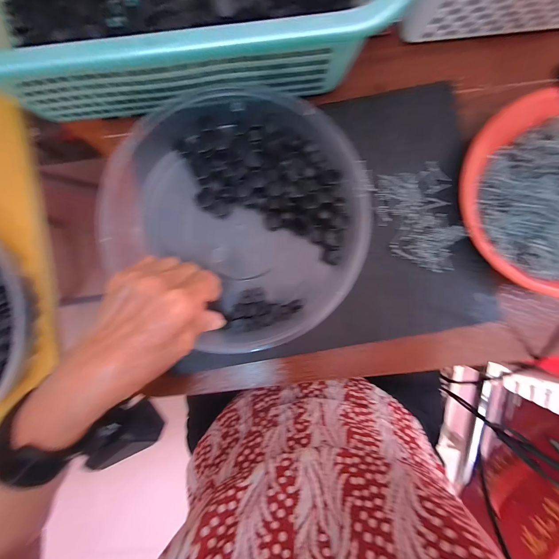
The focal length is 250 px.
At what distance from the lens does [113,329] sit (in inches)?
6.23

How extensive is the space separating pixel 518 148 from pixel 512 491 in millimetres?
503

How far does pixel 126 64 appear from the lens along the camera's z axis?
0.626ft

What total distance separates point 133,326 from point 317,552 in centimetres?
19.7

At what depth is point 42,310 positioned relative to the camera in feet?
0.881

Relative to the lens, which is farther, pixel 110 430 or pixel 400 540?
pixel 110 430

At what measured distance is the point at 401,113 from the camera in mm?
261

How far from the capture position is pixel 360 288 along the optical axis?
0.252 m

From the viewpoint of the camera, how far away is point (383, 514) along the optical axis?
17.4 centimetres

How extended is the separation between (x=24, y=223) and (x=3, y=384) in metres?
0.176

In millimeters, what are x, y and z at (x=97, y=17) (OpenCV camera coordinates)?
(-187, -269, 254)

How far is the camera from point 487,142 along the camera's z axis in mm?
237

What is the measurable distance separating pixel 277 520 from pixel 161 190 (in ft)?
1.007

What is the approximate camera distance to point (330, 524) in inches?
7.24

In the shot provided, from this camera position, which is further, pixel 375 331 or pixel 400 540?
pixel 375 331

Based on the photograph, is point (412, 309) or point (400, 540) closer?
point (400, 540)

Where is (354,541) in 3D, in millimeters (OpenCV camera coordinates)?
(52, 182, 171)

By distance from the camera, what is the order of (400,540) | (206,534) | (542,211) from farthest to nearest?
(542,211), (206,534), (400,540)

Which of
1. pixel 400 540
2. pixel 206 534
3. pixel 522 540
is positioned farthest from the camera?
pixel 522 540

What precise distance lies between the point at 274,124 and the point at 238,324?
196mm

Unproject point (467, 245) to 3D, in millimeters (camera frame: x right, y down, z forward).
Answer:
(185, -33, 242)

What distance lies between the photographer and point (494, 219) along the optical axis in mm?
230

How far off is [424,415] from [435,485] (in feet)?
0.681
